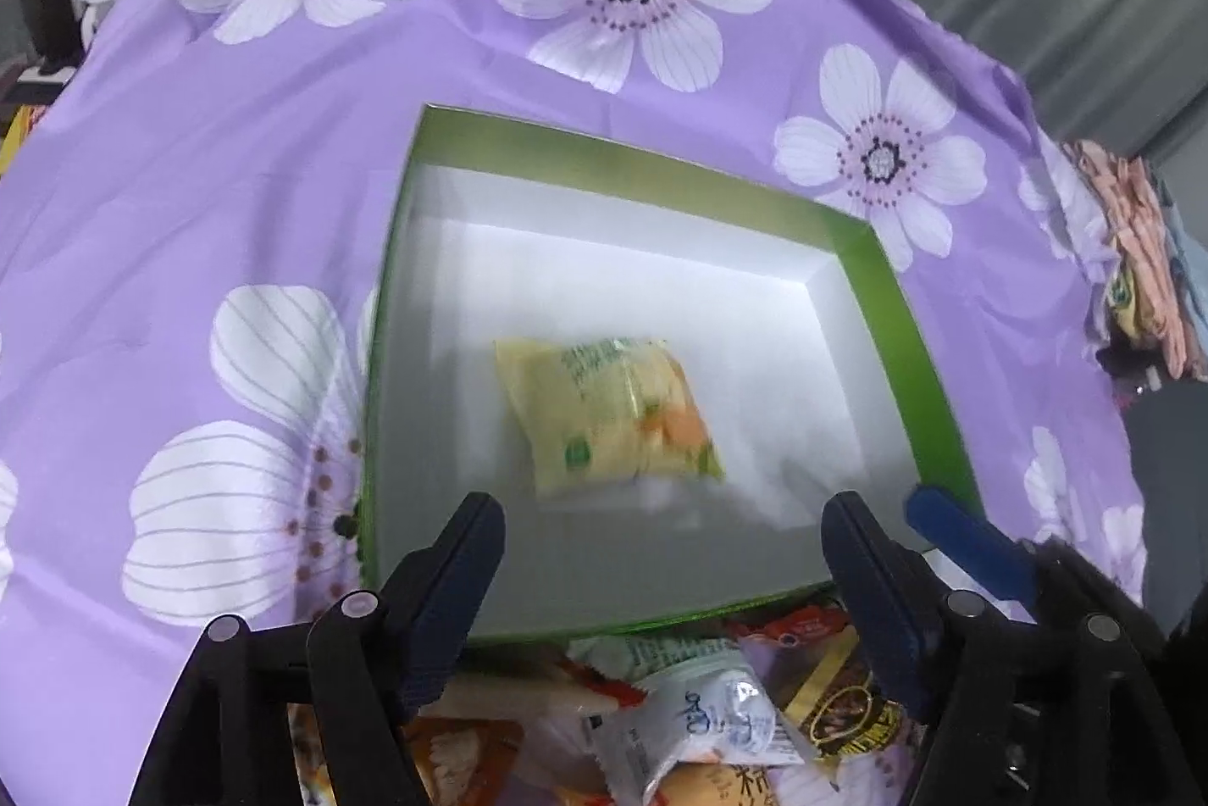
The real width of the yellow-green snack packet at pixel <606, 410> is roughly seven centimetres.
The distance between the lens and the yellow-green snack packet at pixel <606, 410> is twenty centimetres.
The green-rimmed box at pixel <884, 298> lies at roughly thirty centimetres from the camera.
